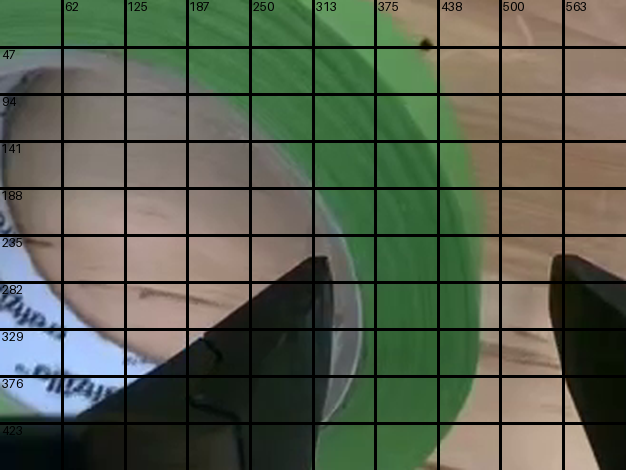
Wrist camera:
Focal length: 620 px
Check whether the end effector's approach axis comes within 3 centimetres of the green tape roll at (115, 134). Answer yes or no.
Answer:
No
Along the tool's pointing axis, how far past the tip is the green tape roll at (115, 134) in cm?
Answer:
2.5
